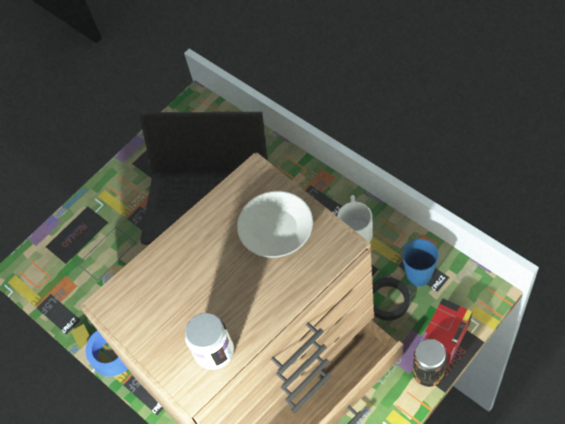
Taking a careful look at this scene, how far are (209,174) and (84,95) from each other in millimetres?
1604

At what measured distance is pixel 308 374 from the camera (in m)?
1.815

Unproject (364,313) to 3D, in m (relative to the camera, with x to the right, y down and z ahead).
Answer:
(0.177, 0.219, 1.841)

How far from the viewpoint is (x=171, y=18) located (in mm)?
3824

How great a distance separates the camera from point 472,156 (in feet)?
10.760

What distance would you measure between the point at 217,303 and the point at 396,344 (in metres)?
0.478

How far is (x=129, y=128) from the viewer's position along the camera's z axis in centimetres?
353.6

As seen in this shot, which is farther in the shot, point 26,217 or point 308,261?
point 26,217

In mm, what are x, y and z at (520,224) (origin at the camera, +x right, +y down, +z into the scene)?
(870, 47, 3110)

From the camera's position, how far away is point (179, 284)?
1641 millimetres

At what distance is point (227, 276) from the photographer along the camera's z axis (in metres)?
1.639

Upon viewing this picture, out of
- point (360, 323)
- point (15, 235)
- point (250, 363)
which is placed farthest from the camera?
point (15, 235)

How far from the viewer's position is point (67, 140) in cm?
354.0

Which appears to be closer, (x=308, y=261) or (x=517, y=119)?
(x=308, y=261)

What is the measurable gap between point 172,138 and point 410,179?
4.353 ft

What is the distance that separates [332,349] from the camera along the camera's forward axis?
1829mm

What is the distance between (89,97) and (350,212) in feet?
6.226
